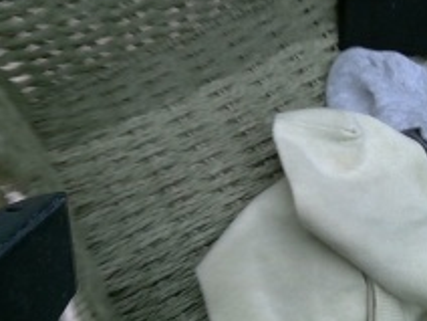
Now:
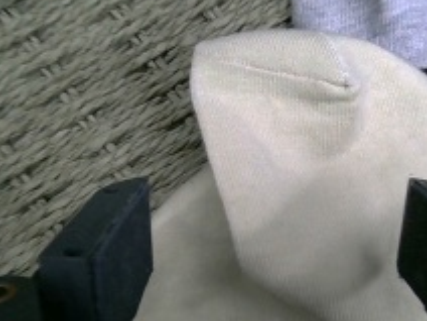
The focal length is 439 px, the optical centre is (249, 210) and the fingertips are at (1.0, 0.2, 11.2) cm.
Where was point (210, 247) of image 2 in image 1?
[277, 222]
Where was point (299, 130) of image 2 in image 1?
[330, 155]
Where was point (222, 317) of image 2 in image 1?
[284, 265]
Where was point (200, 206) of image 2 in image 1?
[272, 199]
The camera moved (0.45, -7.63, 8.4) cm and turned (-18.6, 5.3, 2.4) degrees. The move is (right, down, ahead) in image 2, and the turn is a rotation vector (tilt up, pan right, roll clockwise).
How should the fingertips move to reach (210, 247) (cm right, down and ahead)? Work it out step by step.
In image 1: (277, 222)
Lens distortion: small
Without the rotation = (277, 222) rotated by (18.6, -5.3, -2.4) degrees = (234, 75)
Shift in y = 75 - 247 = -172 px
Pixels from centre = 75 - 210 = -135 px
Depth = (focal length * move down - pixels from centre * move ahead) / shift = (439 * (-7.63) - (-135) * 8.4) / (-172) = (-3349.57 - (-1134)) / (-172) = -2215.57 / (-172) = 12.9 cm
Right of the camera = (x - centre x) * depth / focal length = (210 - 249) * 12.9 / 439 = -1.1 cm
Down from the camera = (y - centre y) * depth / focal length = (247 - 210) * 12.9 / 439 = 1.1 cm
Offset = (right, down, depth) - fingertips = (-1.1, 1.1, 12.9) - (1.0, 0.2, 11.2) = (-2.1, 0.9, 1.7) cm
Would the fingertips close on that exact spot? maybe
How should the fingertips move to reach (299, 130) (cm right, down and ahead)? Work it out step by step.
In image 1: (330, 155)
Lens distortion: small
Without the rotation = (330, 155) rotated by (18.6, -5.3, -2.4) degrees = (289, -3)
Shift in y = -3 - 130 = -133 px
Pixels from centre = -3 - 210 = -213 px
Depth = (focal length * move down - pixels from centre * move ahead) / shift = (439 * (-7.63) - (-213) * 8.4) / (-133) = (-3349.57 - (-1789.2)) / (-133) = -1560.37 / (-133) = 11.7 cm
Right of the camera = (x - centre x) * depth / focal length = (299 - 249) * 11.7 / 439 = 1.3 cm
Down from the camera = (y - centre y) * depth / focal length = (130 - 210) * 11.7 / 439 = -2.1 cm
Offset = (right, down, depth) - fingertips = (1.3, -2.1, 11.7) - (1.0, 0.2, 11.2) = (0.3, -2.3, 0.5) cm
Would the fingertips close on that exact spot? no
